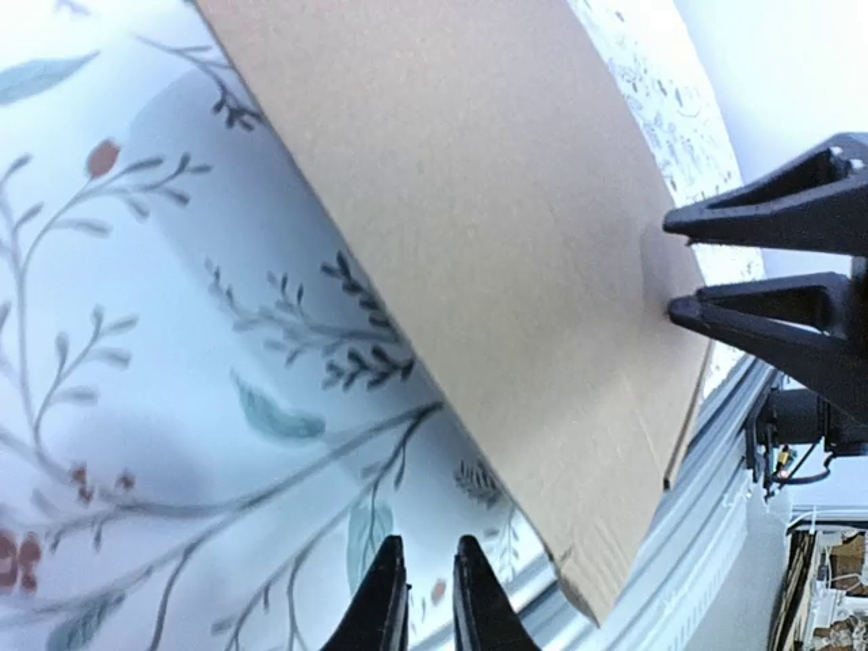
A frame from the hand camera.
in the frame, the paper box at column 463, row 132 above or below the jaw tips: above
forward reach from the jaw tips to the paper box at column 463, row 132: 3.4 cm
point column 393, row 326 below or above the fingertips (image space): above
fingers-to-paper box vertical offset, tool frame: 8.4 cm up
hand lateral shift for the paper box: 0.6 cm right
